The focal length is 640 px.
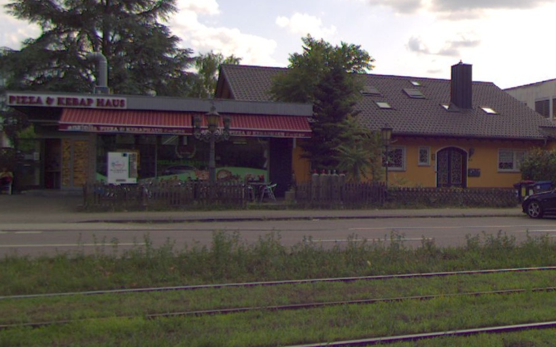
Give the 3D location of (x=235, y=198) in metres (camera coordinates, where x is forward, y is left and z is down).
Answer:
(24.12, 1.47, 0.85)

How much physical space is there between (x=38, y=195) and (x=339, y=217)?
12.6 meters

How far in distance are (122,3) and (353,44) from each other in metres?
34.5

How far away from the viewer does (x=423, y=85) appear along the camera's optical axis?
3998 cm

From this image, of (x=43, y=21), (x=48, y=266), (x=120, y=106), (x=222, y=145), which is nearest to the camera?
(x=48, y=266)

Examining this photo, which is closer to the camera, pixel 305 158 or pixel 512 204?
pixel 512 204

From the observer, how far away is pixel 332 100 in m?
28.3

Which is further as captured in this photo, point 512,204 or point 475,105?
point 475,105

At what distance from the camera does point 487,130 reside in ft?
110

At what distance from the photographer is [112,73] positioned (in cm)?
5094

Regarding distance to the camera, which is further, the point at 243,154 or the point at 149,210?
the point at 243,154

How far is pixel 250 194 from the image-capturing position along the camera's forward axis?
2562 centimetres

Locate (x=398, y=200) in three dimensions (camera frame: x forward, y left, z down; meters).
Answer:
(25.32, -4.79, 1.04)

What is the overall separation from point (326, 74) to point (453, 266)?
20210 millimetres

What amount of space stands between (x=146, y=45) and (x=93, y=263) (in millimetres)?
44496

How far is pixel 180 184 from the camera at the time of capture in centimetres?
2400

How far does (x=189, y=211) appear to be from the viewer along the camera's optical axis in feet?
70.3

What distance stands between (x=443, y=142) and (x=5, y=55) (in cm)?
3520

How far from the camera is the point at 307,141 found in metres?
29.3

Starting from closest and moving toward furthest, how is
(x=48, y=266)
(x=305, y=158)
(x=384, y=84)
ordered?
(x=48, y=266) < (x=305, y=158) < (x=384, y=84)

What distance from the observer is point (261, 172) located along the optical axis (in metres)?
29.1

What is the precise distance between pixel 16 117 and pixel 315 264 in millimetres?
42614

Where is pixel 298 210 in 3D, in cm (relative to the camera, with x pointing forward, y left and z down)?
(2166, -74, 119)
